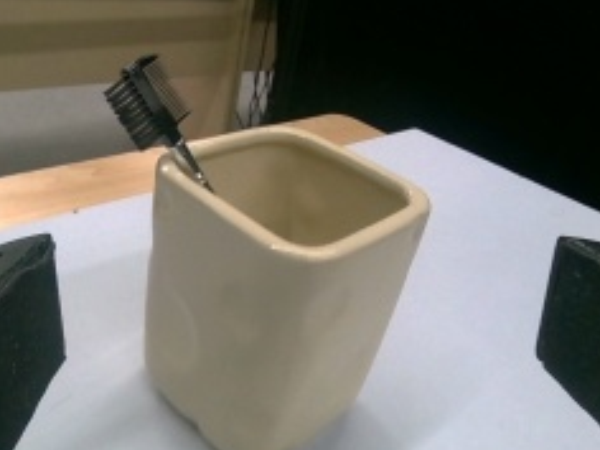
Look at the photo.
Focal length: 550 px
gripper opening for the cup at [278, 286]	9.7 cm.
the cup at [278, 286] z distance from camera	16.7 cm.
